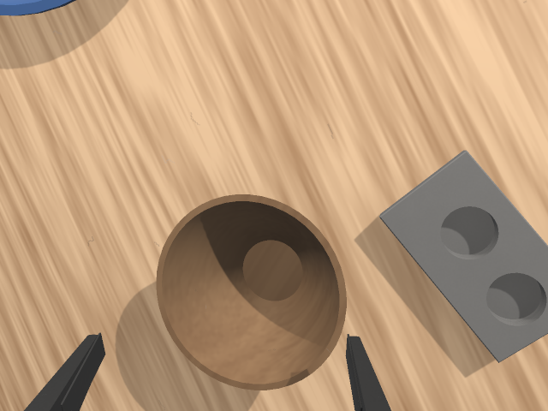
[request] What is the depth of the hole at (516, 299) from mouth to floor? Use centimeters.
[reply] 0.8
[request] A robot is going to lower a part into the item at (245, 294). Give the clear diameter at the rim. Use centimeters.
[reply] 7.5
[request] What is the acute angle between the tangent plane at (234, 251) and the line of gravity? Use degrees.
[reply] 34
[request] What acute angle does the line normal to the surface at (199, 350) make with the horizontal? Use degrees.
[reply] 23
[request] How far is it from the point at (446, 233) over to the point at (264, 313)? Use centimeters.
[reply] 9.0
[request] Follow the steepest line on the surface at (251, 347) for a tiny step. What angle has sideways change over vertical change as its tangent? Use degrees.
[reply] 31
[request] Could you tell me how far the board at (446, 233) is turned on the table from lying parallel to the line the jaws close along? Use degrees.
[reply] 50
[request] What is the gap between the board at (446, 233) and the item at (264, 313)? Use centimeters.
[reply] 2.9
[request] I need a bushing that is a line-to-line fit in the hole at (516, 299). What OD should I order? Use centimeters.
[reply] 2.2
